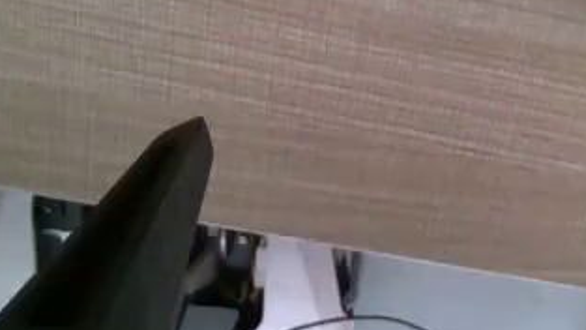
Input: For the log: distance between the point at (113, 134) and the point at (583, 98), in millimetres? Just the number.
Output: 209
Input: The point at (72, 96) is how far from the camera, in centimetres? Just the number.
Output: 28.6
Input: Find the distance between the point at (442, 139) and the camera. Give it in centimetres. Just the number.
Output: 26.8
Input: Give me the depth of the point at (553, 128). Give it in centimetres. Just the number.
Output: 25.9
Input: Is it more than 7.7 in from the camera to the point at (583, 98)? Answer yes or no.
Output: Yes.
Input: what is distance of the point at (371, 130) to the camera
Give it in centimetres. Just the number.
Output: 27.1
